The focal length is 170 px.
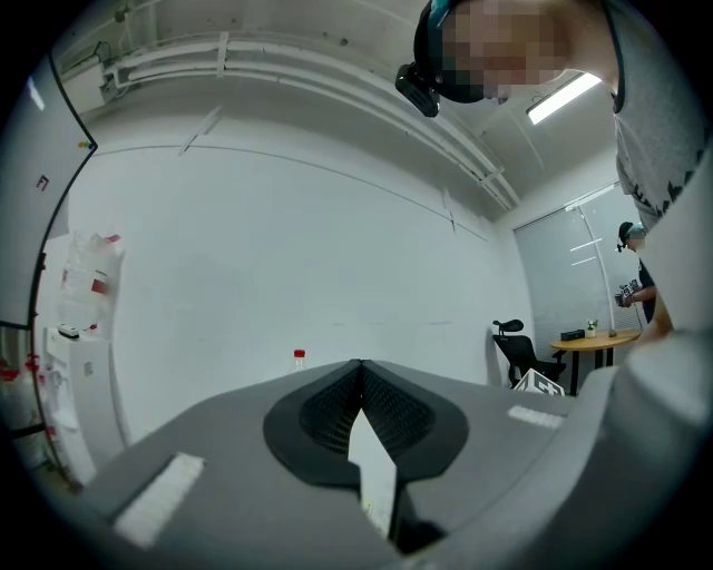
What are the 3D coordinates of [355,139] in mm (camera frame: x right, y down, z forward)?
(-15, -1351, 1295)

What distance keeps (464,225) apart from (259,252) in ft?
6.692

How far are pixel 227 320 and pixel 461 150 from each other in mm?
2326

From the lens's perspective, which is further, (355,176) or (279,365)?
(355,176)

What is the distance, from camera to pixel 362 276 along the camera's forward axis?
989 mm

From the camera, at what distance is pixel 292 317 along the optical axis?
77.5cm

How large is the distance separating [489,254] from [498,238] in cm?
58.8

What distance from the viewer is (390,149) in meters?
1.476

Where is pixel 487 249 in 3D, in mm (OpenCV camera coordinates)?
(1706, -439, 1868)

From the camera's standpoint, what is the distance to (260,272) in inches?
29.60

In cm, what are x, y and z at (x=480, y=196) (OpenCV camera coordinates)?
(210.4, -148.7, 230.6)

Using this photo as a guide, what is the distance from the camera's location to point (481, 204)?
2.213 meters

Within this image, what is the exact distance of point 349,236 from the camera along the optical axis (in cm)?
101.0

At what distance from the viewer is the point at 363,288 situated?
3.193 feet

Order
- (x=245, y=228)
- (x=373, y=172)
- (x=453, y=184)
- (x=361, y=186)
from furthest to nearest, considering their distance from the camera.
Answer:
(x=453, y=184) → (x=373, y=172) → (x=361, y=186) → (x=245, y=228)

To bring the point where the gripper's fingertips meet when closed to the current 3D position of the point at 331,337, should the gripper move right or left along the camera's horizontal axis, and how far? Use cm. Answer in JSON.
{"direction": "left", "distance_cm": 14.2}

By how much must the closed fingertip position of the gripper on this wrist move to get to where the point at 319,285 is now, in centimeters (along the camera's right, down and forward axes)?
(-20.9, -4.1, 75.7)

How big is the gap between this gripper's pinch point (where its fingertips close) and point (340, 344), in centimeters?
79.1

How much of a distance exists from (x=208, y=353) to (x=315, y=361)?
50.3 cm

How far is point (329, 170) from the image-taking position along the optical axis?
1.068 metres

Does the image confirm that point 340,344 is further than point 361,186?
No

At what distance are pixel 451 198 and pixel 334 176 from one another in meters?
1.488

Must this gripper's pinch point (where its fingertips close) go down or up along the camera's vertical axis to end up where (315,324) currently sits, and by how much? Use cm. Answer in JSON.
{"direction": "down", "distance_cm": 15.5}

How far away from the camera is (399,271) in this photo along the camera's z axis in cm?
111.4

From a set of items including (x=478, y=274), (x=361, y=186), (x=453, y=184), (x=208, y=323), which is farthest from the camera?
(x=453, y=184)

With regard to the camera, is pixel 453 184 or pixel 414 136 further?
pixel 453 184

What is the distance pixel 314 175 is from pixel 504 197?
2.513 m
